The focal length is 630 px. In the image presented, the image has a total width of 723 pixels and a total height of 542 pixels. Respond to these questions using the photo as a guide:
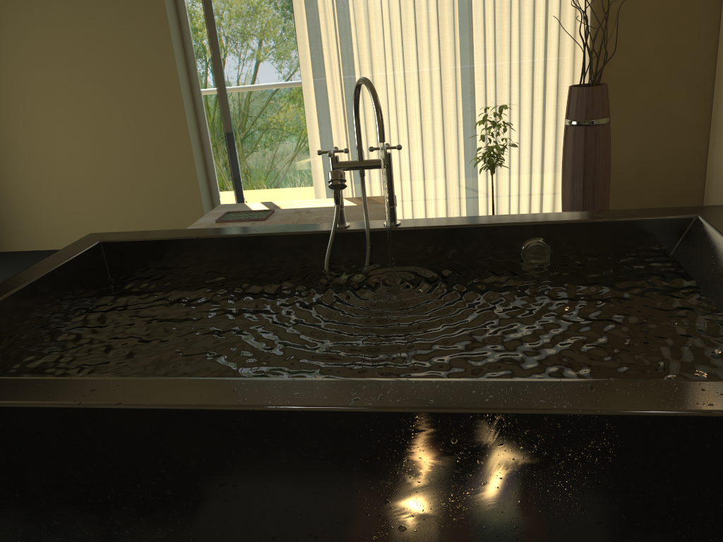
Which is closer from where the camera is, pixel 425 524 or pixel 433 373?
pixel 425 524

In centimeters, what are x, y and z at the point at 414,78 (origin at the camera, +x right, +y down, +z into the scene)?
(33, -113, 387)

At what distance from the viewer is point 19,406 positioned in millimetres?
1140

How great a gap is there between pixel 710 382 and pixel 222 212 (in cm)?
310

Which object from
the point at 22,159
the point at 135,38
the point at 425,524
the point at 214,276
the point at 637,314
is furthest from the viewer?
the point at 22,159

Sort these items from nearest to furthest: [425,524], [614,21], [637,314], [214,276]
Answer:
[425,524] < [637,314] < [214,276] < [614,21]

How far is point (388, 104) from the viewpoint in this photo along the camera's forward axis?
3.93 meters

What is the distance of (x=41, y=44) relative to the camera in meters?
4.22

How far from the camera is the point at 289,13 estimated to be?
405 cm

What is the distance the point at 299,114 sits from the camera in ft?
14.0

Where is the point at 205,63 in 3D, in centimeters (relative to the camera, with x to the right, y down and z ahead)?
(-106, -134, 425)

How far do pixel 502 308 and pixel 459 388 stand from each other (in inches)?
22.8

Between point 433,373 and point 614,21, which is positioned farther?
point 614,21

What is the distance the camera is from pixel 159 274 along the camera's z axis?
6.83 feet

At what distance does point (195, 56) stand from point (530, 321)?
11.5ft

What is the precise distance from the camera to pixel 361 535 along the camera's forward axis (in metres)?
1.11

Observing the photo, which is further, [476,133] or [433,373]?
[476,133]

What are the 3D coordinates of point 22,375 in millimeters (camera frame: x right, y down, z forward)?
(-806, 270, 1490)

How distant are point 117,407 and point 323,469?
1.25 feet

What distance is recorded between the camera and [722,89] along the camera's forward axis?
352 cm

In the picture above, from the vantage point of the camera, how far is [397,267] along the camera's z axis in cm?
192

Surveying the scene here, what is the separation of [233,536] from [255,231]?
1072 millimetres

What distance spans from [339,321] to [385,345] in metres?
0.20
